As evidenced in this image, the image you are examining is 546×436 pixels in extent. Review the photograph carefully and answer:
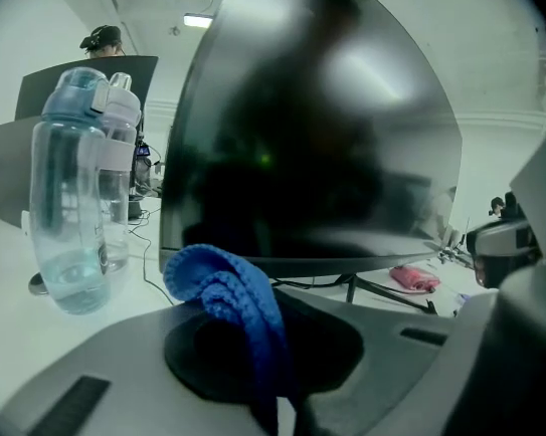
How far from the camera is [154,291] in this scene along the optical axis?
168 mm

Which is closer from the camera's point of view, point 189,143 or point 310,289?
point 189,143

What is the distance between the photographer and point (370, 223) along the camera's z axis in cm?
15.2

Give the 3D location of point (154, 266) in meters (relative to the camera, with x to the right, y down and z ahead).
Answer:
(-0.205, 0.087, 0.213)

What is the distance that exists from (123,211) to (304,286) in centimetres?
32.9

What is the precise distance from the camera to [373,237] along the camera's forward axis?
0.161 metres

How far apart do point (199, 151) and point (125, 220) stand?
228 mm

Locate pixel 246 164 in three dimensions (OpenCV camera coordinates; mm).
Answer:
(-16, -34, 90)

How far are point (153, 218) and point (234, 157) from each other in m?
0.493

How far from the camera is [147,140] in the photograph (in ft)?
7.351

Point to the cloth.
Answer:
[229,297]

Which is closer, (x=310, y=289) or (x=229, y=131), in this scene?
(x=229, y=131)

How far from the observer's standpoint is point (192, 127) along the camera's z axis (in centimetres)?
7.4

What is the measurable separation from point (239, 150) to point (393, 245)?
23.1cm

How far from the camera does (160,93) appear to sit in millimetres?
1963

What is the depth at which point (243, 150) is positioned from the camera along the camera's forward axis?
87 mm

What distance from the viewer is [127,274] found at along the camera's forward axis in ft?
0.565

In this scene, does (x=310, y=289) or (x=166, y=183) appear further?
(x=310, y=289)
